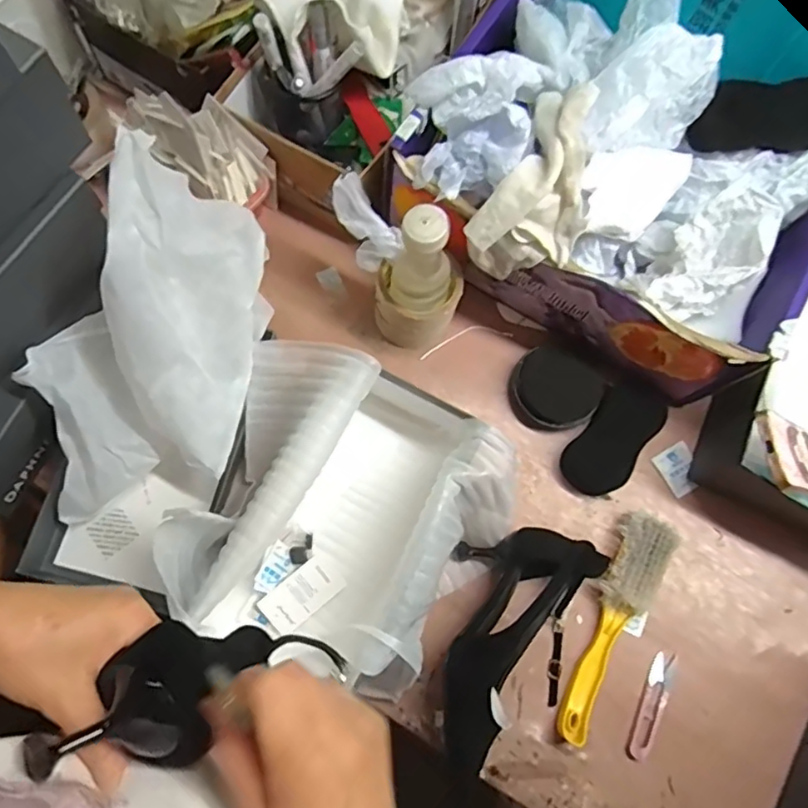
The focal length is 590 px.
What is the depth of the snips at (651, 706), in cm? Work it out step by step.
Opposite edges: (669, 654), (636, 761)
Physical size across the line of sight ≈ 10.9 cm
Apparent size = √((669 − 636)² + (761 − 654)²) = 112 px
Distance = focal length × physical size ÷ apparent size = 590 × 10.9 ÷ 112 = 57.4 cm
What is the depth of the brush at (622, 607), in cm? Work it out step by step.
Opposite edges: (656, 516), (557, 737)
Physical size across the line of sight ≈ 23.6 cm
Apparent size = √((656 − 557)² + (737 − 516)²) = 242 px
Distance = focal length × physical size ÷ apparent size = 590 × 23.6 ÷ 242 = 57.5 cm
